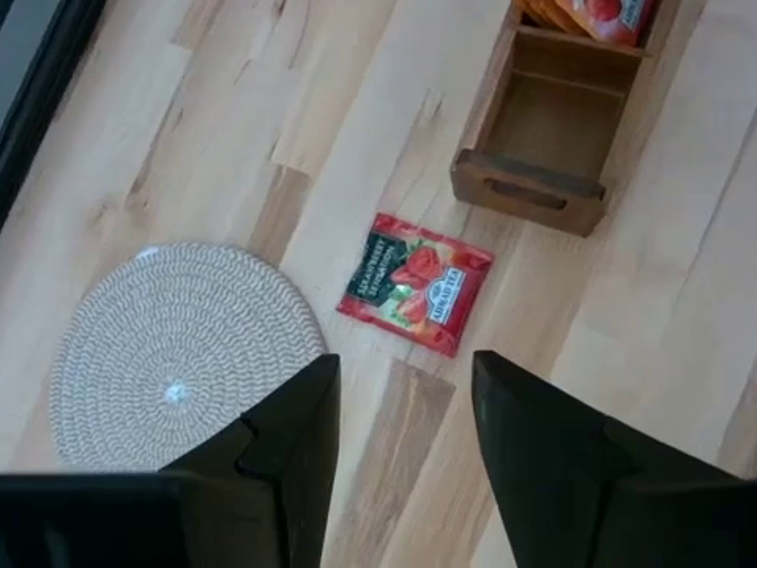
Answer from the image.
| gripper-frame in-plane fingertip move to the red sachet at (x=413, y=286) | 2 centimetres right, then 5 centimetres down. |
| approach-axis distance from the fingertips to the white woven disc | 20 centimetres. |
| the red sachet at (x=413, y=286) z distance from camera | 30 centimetres. |
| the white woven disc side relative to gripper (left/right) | Left. |
